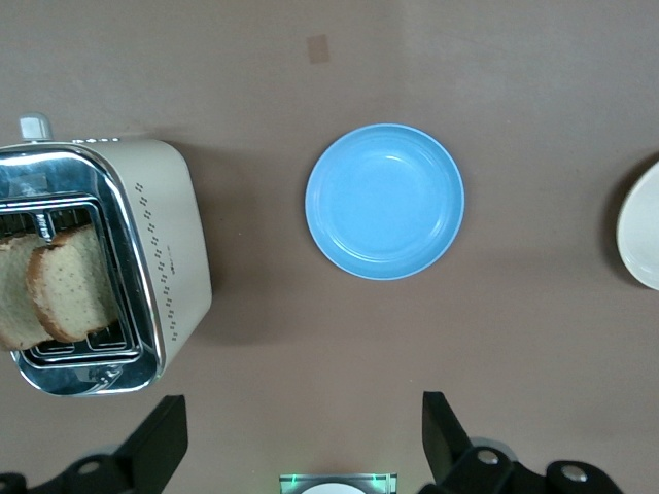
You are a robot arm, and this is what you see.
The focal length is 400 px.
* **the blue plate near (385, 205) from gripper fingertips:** 377 millimeters
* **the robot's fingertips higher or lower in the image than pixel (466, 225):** lower
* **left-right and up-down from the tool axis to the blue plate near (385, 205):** 77 millimeters to the right; 90 millimeters up
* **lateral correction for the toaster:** 174 millimeters to the left
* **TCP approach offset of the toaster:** 201 millimeters
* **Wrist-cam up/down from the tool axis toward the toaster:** up
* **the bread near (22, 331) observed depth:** 356 millimeters
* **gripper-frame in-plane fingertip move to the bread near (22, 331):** 270 millimeters to the left; 27 millimeters down
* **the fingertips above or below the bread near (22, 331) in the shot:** below
